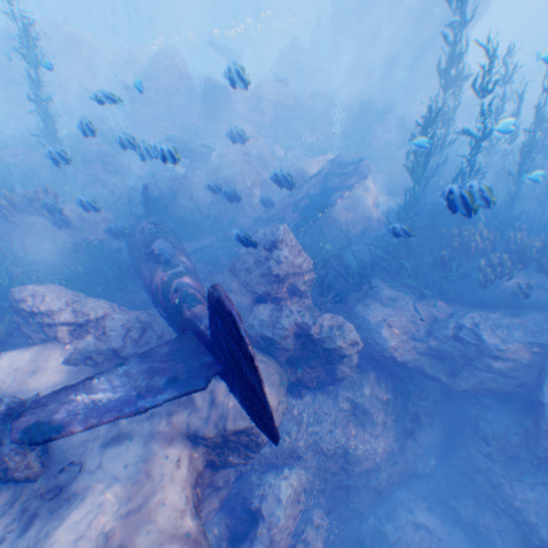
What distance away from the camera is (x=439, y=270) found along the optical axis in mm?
11656

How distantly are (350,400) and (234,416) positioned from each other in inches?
160

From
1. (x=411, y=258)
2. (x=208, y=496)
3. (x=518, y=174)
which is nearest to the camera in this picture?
(x=208, y=496)

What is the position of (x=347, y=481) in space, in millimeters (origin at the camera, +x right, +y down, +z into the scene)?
(1858, 5184, 10318)

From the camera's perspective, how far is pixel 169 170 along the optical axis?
2128cm

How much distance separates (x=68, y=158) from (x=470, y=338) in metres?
10.5

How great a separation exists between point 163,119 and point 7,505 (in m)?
21.9

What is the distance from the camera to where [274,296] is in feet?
31.7

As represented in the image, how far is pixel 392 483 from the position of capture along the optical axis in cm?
1096

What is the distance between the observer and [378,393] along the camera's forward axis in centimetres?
1043

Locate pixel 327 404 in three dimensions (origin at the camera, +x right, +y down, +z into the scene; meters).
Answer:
(1.27, 3.06, 9.80)

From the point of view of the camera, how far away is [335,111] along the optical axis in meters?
24.7

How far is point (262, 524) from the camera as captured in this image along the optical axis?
25.6 feet

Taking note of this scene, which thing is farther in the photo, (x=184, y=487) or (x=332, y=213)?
(x=332, y=213)

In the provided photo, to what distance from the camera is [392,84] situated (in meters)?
31.5

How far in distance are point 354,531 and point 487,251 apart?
8.89m

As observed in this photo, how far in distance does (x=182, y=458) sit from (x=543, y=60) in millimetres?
11794

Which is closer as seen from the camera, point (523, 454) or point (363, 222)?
point (523, 454)

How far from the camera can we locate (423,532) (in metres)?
11.2

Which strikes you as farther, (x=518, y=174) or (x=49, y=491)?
(x=518, y=174)

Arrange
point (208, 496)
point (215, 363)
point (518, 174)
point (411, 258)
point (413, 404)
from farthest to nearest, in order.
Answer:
point (518, 174)
point (411, 258)
point (413, 404)
point (208, 496)
point (215, 363)

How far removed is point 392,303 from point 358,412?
114 inches

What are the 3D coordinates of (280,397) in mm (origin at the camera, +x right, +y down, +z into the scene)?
(131, 2217, 7550)
